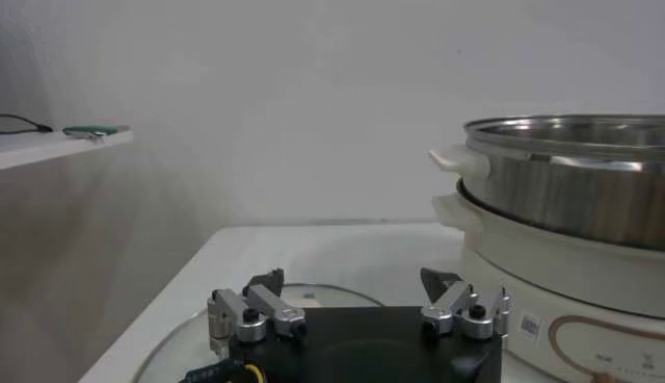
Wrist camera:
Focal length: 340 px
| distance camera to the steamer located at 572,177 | 9.8 in |
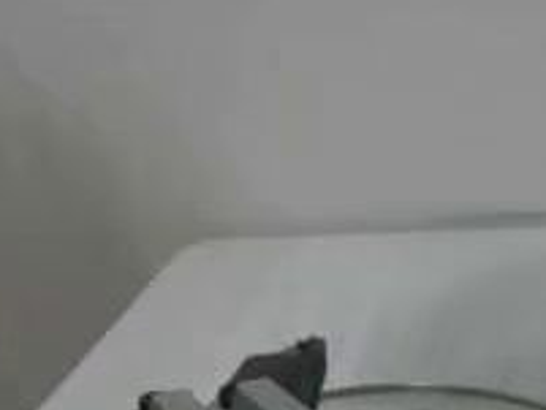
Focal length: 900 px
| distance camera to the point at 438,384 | 19.0 in |
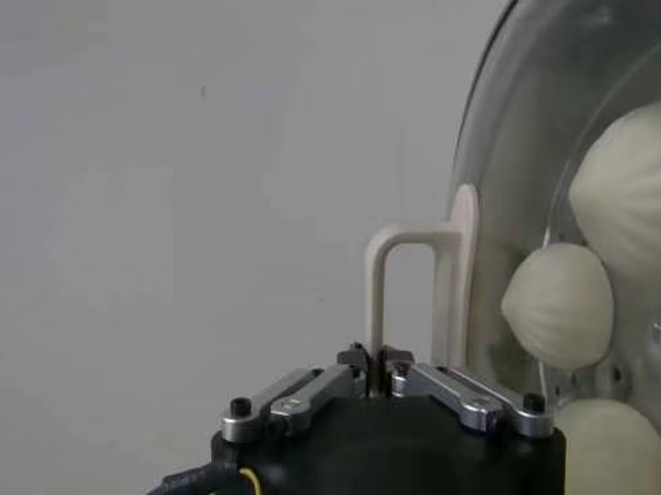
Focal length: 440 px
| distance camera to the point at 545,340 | 10.0 in |
